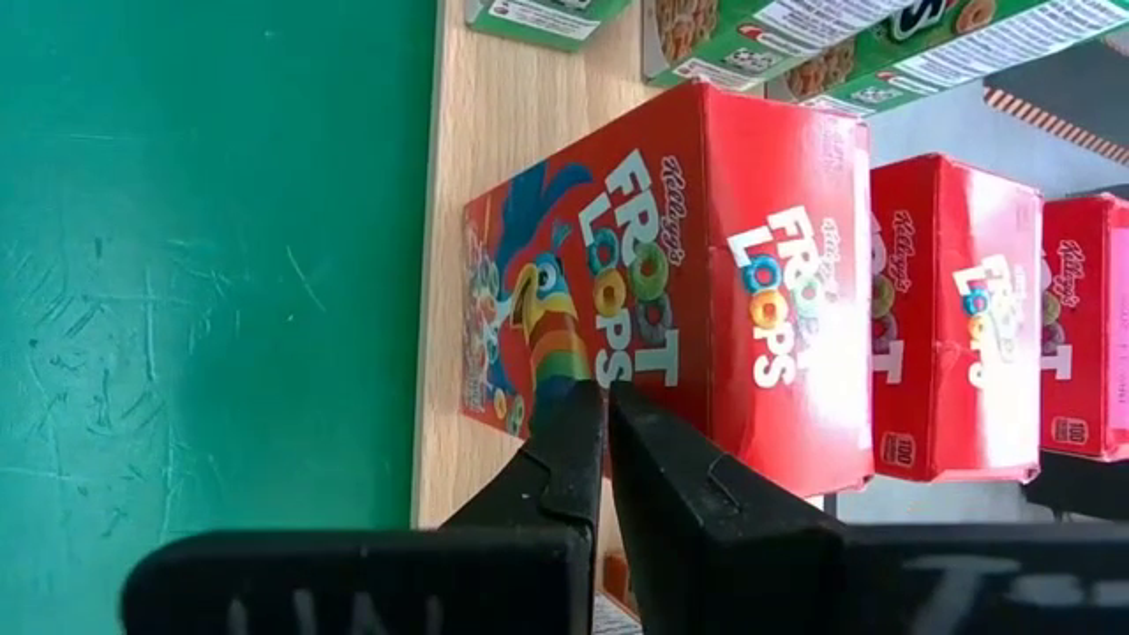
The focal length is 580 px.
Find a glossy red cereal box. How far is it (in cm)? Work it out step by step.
Position in the image: (1084, 221)
Edge pixels: (1084, 198), (1084, 455)
Size in the image = 455 - 198 = 257 px
Physical size: about 7.1 cm
Distance from the camera = focal length * physical size / size in the image = 580 * 7.1 / 257 = 16.0 cm
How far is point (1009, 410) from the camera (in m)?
0.122
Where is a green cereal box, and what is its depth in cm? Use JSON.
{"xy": [942, 43], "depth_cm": 19.2}
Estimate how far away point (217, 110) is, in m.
0.199
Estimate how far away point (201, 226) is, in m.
0.196
